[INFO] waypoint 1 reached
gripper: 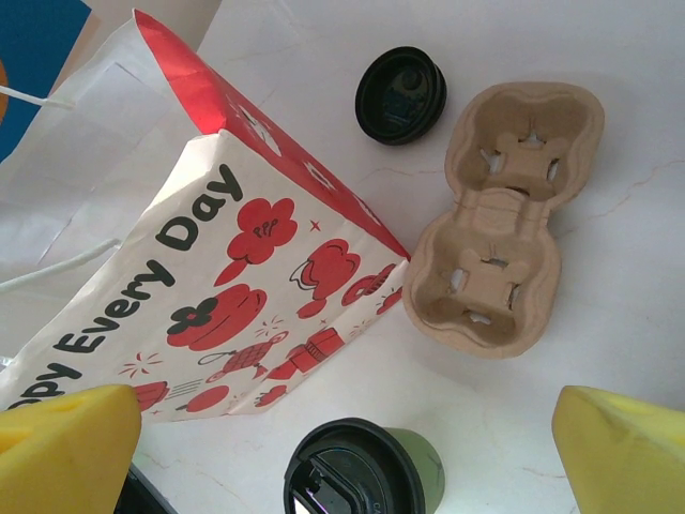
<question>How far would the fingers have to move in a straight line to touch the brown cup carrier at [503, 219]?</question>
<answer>9.9 inches.</answer>
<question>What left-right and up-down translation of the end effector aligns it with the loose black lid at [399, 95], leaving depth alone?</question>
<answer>2.1 inches right, then 1.1 inches up.</answer>
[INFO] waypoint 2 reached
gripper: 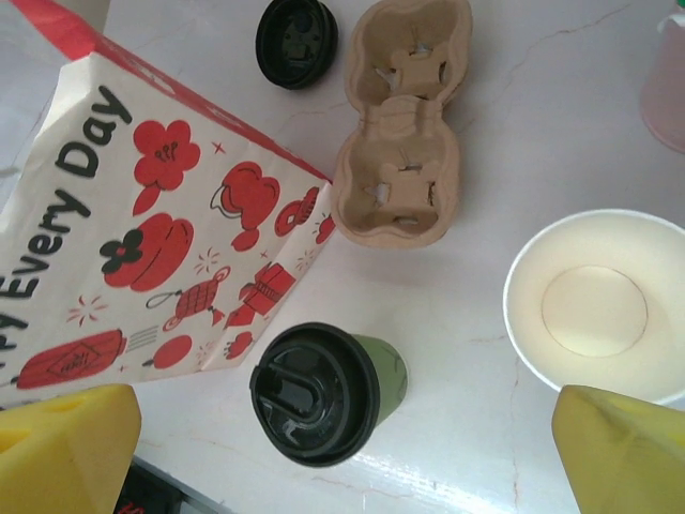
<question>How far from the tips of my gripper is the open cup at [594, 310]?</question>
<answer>9.7 inches.</answer>
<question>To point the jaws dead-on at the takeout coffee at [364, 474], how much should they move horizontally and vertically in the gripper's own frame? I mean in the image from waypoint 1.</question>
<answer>0.4 inches right, then 5.5 inches down.</answer>
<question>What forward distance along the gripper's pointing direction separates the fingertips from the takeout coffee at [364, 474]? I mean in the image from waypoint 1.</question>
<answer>3.3 inches.</answer>
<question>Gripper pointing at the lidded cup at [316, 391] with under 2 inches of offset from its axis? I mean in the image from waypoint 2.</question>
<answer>Nope.</answer>
